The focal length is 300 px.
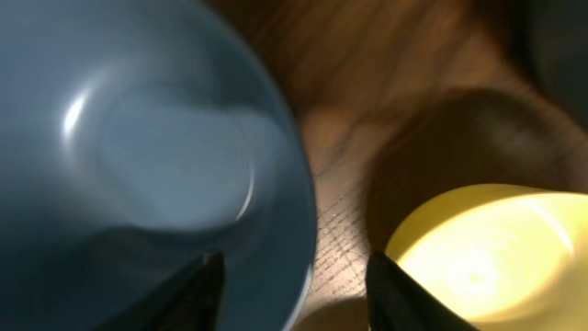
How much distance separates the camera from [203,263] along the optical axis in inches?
3.34

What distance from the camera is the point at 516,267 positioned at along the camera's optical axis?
0.495 feet

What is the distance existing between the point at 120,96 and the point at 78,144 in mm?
35

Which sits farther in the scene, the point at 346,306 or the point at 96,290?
the point at 346,306

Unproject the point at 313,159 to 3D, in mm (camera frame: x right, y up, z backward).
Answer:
(11, 2, -153)

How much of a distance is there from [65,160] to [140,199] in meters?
0.041

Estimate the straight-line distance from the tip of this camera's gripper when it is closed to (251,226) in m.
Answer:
0.062

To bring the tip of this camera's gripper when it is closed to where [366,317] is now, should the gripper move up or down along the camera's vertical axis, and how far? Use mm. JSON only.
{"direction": "down", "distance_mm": 54}

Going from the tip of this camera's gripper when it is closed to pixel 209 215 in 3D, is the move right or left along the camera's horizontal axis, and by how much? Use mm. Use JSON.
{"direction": "left", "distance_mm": 44}

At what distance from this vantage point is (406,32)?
13.3 centimetres

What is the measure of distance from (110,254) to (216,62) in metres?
0.115

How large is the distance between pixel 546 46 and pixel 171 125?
0.574 feet

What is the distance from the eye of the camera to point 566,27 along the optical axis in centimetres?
12.0

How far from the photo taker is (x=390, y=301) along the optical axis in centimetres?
7.1

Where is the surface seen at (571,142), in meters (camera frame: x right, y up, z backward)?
(0.128, 0.010, -0.135)

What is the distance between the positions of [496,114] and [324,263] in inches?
4.46

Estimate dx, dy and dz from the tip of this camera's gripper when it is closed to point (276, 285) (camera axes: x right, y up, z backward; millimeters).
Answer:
(-6, -15, -28)

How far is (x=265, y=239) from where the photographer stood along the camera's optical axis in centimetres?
14.5

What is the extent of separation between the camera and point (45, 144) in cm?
14.6

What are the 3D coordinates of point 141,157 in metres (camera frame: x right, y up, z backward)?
(-0.081, 0.004, -0.159)

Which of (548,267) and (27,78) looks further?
(548,267)

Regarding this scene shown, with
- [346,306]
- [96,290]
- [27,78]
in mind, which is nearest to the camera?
[27,78]

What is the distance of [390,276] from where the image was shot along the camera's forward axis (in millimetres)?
75

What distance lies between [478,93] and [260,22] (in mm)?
106

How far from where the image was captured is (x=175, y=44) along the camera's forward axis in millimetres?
138

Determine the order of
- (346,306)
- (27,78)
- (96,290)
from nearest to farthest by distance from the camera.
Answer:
(27,78), (96,290), (346,306)

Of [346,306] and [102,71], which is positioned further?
[346,306]
